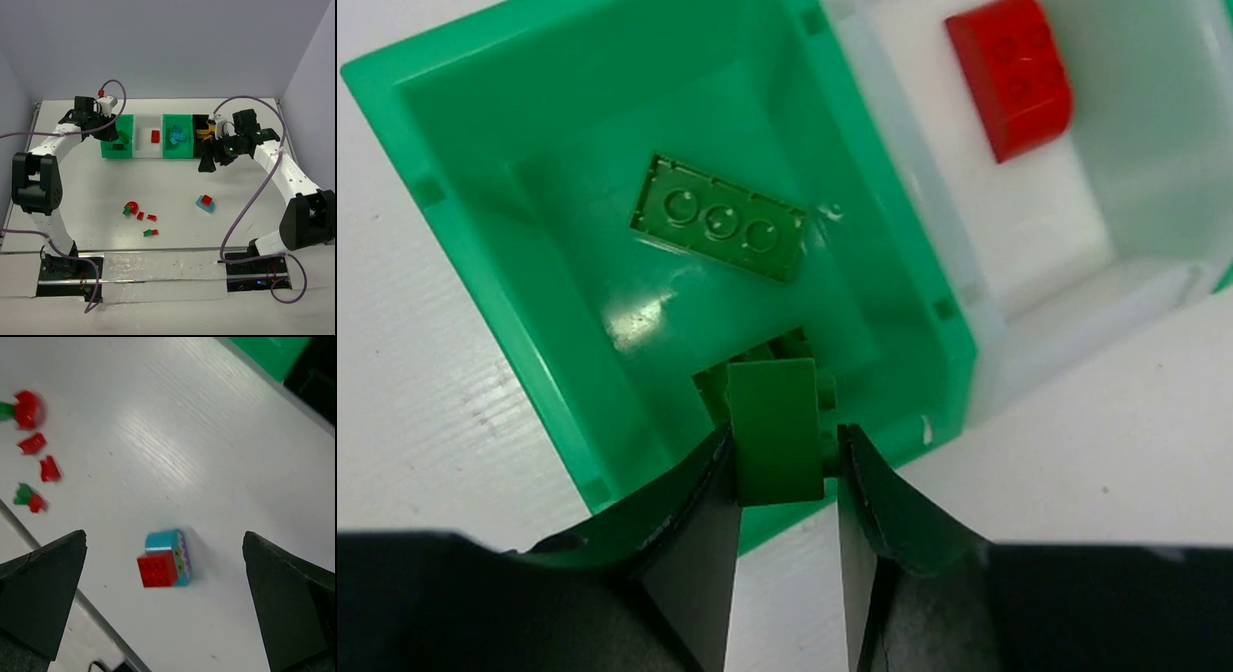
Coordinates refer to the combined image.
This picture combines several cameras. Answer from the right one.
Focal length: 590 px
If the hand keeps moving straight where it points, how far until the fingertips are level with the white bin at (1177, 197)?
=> 11.0 cm
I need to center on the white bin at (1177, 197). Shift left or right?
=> right
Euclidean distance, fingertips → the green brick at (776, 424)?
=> 1.9 cm
